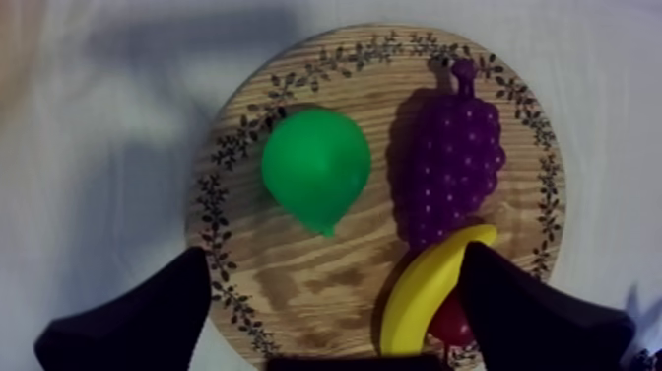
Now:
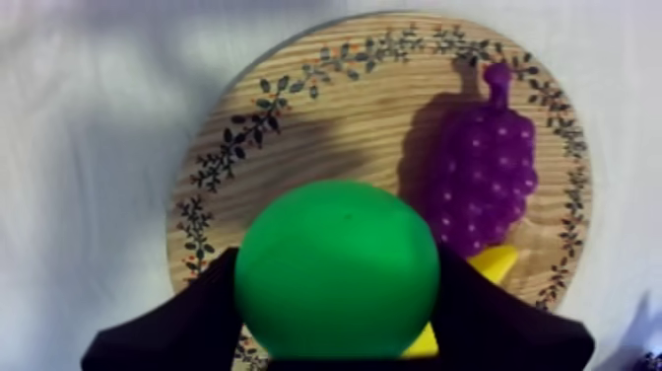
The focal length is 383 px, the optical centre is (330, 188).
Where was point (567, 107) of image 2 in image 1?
[533, 100]
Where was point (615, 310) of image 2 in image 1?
[602, 299]
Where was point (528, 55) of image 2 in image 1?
[493, 56]
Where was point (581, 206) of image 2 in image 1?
[556, 192]
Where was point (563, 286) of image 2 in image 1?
[547, 270]
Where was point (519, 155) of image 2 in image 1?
[486, 134]
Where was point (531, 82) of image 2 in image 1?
[497, 79]
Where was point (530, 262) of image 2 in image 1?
[513, 245]
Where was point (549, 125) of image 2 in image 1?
[517, 117]
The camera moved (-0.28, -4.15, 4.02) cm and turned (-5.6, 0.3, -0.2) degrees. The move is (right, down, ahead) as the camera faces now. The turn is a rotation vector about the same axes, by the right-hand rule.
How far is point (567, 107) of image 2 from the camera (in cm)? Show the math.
Same point in image 1: (533, 100)
Lens distortion: too large to triangulate
Estimated depth ~ 23.5 cm
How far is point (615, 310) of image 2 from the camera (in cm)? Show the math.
Same point in image 1: (602, 299)
Lens distortion: too large to triangulate
Estimated depth ~ 33.0 cm
